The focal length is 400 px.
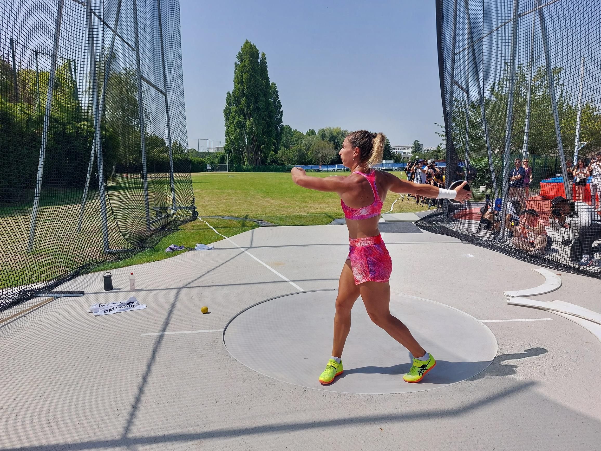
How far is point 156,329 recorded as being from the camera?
422 cm

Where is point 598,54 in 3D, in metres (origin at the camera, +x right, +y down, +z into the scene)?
(4.00, -2.29, 5.40)

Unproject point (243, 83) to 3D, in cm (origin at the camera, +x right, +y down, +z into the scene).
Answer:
(-868, -2172, 6175)

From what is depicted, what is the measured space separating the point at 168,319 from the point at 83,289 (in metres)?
1.98

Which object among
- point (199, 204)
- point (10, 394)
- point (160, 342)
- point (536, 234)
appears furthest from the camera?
point (199, 204)

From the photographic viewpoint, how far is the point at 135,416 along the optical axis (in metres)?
2.69

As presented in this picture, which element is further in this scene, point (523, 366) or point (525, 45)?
point (525, 45)

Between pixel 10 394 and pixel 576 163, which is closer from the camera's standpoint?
pixel 10 394

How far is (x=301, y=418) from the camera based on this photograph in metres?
2.67

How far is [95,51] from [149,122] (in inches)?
128

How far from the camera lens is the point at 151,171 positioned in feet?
36.1

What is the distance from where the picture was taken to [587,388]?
2988 millimetres

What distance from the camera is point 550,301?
194 inches

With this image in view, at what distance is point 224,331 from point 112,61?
678cm

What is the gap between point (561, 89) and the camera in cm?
637

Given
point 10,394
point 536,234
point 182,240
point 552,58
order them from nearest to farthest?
point 10,394 < point 552,58 < point 536,234 < point 182,240

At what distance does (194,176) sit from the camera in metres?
44.9

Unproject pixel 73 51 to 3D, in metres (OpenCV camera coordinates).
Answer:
(-3.85, -2.94, 6.82)

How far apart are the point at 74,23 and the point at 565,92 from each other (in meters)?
8.10

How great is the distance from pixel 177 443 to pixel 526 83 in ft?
25.0

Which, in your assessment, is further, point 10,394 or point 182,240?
point 182,240

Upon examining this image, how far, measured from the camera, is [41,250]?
7.87 meters

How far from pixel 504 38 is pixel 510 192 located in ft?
9.24
